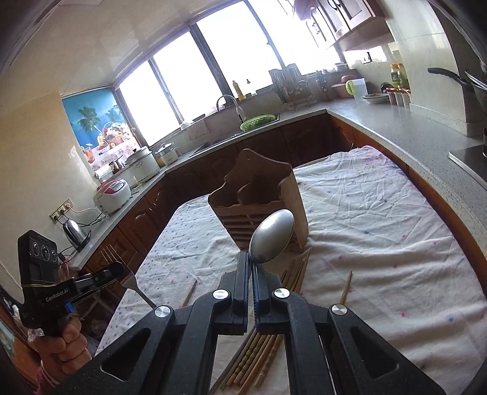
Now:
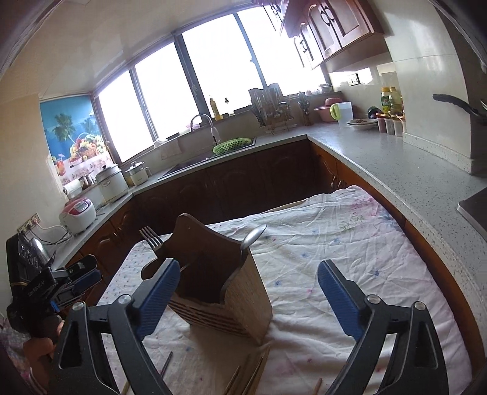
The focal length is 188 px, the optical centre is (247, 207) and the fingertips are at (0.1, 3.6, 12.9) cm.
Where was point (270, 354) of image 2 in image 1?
[310, 257]
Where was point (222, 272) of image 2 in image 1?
[273, 187]
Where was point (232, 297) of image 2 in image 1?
[284, 193]
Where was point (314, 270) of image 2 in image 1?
[337, 200]
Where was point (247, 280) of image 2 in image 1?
[292, 188]
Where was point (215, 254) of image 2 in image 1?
[268, 175]
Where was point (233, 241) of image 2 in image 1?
[280, 163]
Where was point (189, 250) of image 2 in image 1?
[249, 175]
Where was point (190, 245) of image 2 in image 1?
[250, 171]
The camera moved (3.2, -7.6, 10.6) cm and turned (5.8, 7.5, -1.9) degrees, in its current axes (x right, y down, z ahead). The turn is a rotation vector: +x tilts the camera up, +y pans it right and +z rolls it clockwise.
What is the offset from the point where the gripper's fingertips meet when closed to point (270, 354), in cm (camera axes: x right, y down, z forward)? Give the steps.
In image 1: (310, 257)
Lens distortion: too large to triangulate
Estimated depth ≈ 19.0 cm
Right of the camera ≈ 3.1 cm
Down from the camera ≈ 19.4 cm
Offset = (right, down, depth) − fingertips = (3.1, 19.4, 19.0) − (0.1, 3.6, 12.9) = (3.0, 15.8, 6.1) cm
If I closed now, would that point be between the fingertips? no
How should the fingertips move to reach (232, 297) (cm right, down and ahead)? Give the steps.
In image 1: (284, 193)
Lens distortion: too large to triangulate
Estimated depth ≈ 16.0 cm
Right of the camera ≈ -1.4 cm
Down from the camera ≈ 8.4 cm
Offset = (right, down, depth) − fingertips = (-1.4, 8.4, 16.0) − (0.1, 3.6, 12.9) = (-1.5, 4.8, 3.1) cm
If I closed now, would that point be between the fingertips? no
